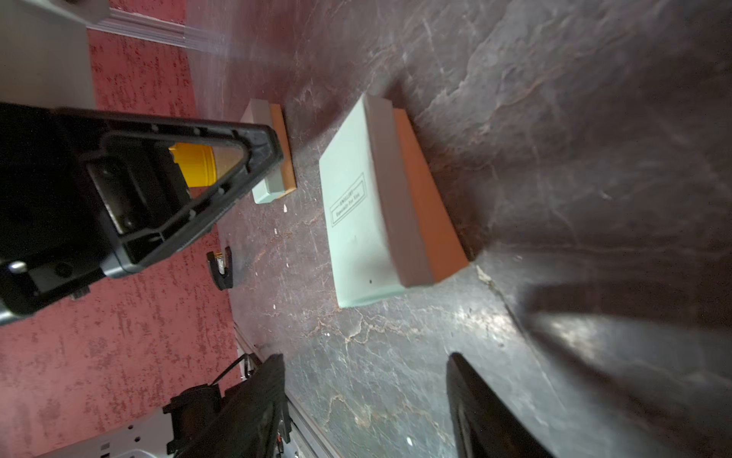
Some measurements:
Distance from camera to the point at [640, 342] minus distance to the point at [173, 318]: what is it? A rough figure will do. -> -56 centimetres
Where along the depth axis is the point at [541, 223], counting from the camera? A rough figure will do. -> 9 centimetres
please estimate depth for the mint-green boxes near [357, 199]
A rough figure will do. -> 11 centimetres
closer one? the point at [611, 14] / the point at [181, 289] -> The point at [611, 14]
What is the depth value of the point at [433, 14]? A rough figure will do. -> 11 centimetres
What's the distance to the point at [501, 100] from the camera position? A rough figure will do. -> 9 centimetres
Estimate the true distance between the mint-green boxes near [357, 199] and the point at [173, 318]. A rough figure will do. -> 74 centimetres
